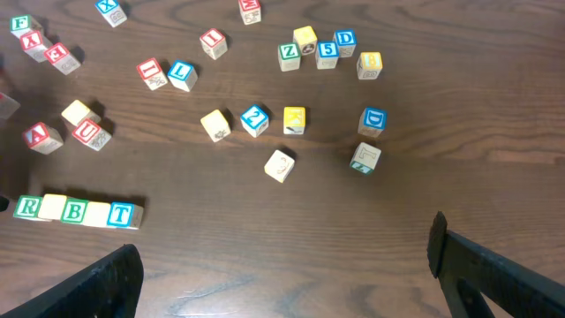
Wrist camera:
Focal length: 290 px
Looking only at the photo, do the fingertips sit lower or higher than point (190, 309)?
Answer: higher
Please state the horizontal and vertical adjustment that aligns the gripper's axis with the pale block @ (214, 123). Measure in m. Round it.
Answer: left 0.09 m, then down 0.05 m
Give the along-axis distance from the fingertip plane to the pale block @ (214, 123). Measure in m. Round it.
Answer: 0.32 m
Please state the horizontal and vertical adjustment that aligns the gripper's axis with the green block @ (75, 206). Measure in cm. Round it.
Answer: left 27 cm, then down 14 cm
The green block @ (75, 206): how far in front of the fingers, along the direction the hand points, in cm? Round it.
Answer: 23 cm
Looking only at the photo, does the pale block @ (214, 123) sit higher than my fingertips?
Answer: yes
